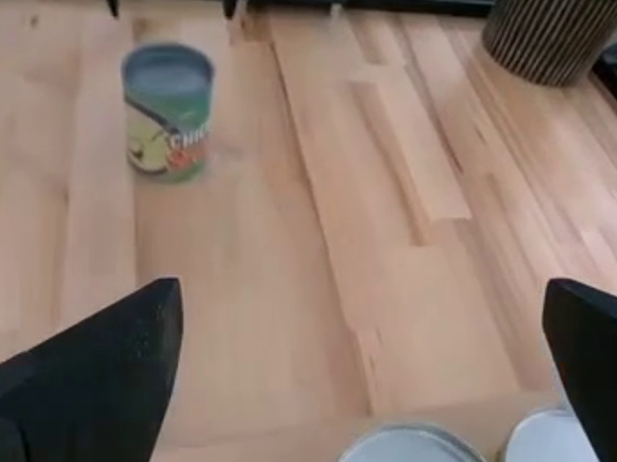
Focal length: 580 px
The spot at column 605, row 24 sits 0.577 metres from the camera.
The depth of the spot at column 297, row 155 is 0.499 metres.
The depth at the spot at column 380, row 434 is 0.218 metres.
The range from the camera to the spot at column 612, row 225 is 0.521 metres.
Along the camera's viewing axis, the spot at column 4, row 123 is 0.458 metres out.
Relative to the camera, the spot at column 371, row 94 sits at a depth of 0.572 metres.
